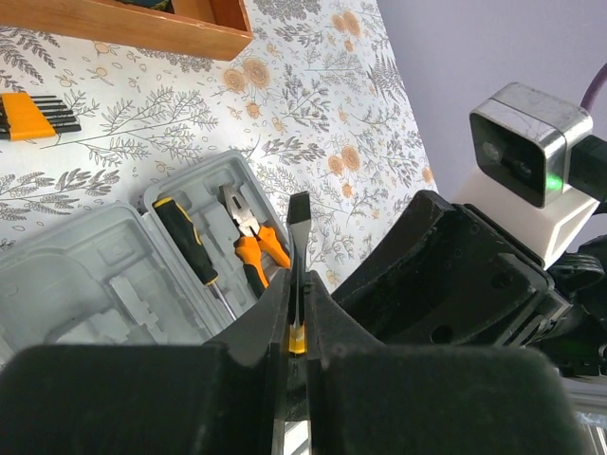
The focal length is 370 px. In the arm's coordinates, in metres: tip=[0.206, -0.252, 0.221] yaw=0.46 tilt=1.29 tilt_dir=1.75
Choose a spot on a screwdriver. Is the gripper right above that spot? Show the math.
Screwdriver: pixel (174, 215)
Where the gripper would land: (130, 310)
Gap right in the image ≈ 0.021 m
Gap up in the image ≈ 0.079 m
Image right, in the arm's axes = (cos(yaw), sin(yaw)) = (cos(0.46), sin(0.46)) = (0.896, 0.444)
Image up, in the arm's axes = (-sin(yaw), cos(yaw)) = (-0.444, 0.896)
Move = gap right × image right + gap up × image up = 0.021 × (0.896, 0.444) + 0.079 × (-0.444, 0.896) = (-0.016, 0.080) m
Goal = tip + move = (0.206, -0.252) + (-0.016, 0.080) = (0.190, -0.172) m
Distance to move = √((-0.016)² + 0.080²) = 0.082 m
Lined up (within 0.02 m)? 0.082 ≥ 0.02, so no
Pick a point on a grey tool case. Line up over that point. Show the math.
Grey tool case: pixel (106, 279)
Where the gripper would land: (130, 310)
Gap right in the image ≈ -0.018 m
Gap up in the image ≈ 0.023 m
Image right, in the arm's axes = (cos(yaw), sin(yaw)) = (cos(0.46), sin(0.46)) = (0.896, 0.444)
Image up, in the arm's axes = (-sin(yaw), cos(yaw)) = (-0.444, 0.896)
Move = gap right × image right + gap up × image up = -0.018 × (0.896, 0.444) + 0.023 × (-0.444, 0.896) = (-0.026, 0.013) m
Goal = tip + move = (0.206, -0.252) + (-0.026, 0.013) = (0.180, -0.239) m
Distance to move = √((-0.026)² + 0.013²) = 0.029 m
Lined up already (within 0.02 m)? 0.029 ≥ 0.02, so no
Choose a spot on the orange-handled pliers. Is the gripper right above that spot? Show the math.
Orange-handled pliers: pixel (258, 239)
Where the gripper would land: (130, 310)
Gap right in the image ≈ 0.113 m
Gap up in the image ≈ 0.078 m
Image right, in the arm's axes = (cos(yaw), sin(yaw)) = (cos(0.46), sin(0.46)) = (0.896, 0.444)
Image up, in the arm's axes = (-sin(yaw), cos(yaw)) = (-0.444, 0.896)
Move = gap right × image right + gap up × image up = 0.113 × (0.896, 0.444) + 0.078 × (-0.444, 0.896) = (0.067, 0.120) m
Goal = tip + move = (0.206, -0.252) + (0.067, 0.120) = (0.273, -0.132) m
Distance to move = √(0.067² + 0.120²) = 0.137 m
Lined up (within 0.02 m)? 0.137 ≥ 0.02, so no
